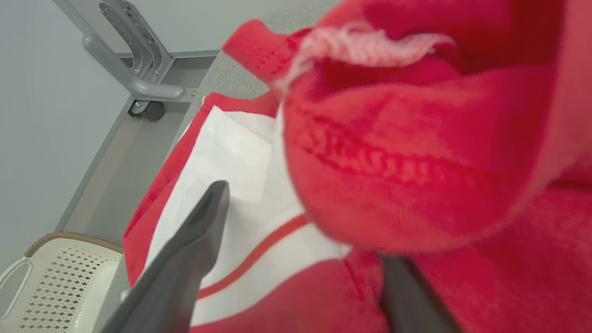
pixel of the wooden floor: Not in the image
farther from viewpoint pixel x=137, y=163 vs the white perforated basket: Pixel x=137, y=163
